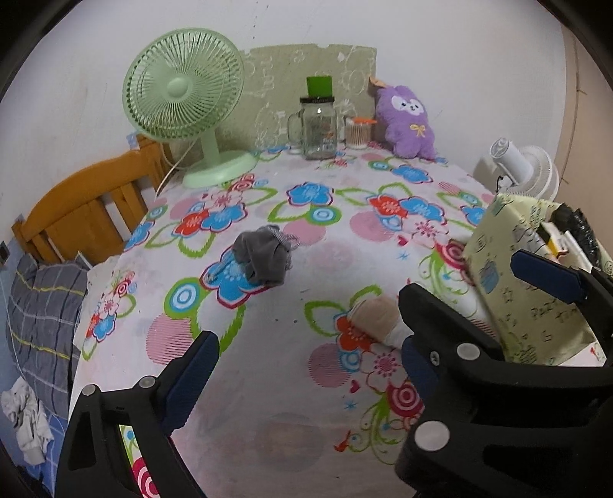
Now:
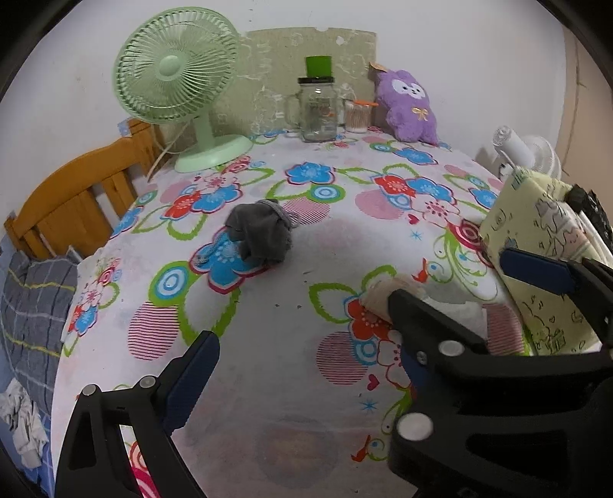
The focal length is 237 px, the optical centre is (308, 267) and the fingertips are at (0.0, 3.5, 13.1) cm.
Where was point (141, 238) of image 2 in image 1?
[154, 253]
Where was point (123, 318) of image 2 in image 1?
[140, 328]
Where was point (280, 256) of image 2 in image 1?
[280, 277]
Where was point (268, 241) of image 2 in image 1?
[270, 264]
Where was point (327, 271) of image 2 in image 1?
[321, 290]
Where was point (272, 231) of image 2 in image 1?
[274, 255]
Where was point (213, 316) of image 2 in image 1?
[222, 328]
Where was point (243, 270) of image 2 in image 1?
[248, 288]
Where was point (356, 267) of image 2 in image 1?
[346, 286]
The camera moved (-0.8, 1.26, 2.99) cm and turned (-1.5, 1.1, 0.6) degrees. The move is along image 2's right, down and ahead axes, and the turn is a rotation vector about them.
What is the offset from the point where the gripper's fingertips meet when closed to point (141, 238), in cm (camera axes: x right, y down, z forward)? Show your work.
In image 1: (154, 253)
Lens distortion: too large to triangulate
Depth ≈ 24.9 cm
Right of the camera ≈ -21.7 cm
Down from the camera ≈ -3.8 cm
From the fingertips = (right, down, depth) - fingertips = (-21.7, -3.8, 24.9) - (0.0, 3.5, 13.1) = (-21.7, -7.3, 11.8) cm
Between the fingers? no
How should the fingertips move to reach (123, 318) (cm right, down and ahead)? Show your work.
In image 1: (140, 328)
Lens distortion: too large to triangulate
Depth ≈ 16.8 cm
Right of the camera ≈ -17.5 cm
Down from the camera ≈ 4.8 cm
From the fingertips = (right, down, depth) - fingertips = (-17.5, 4.8, 16.8) - (0.0, 3.5, 13.1) = (-17.5, 1.3, 3.7) cm
Between the fingers? no
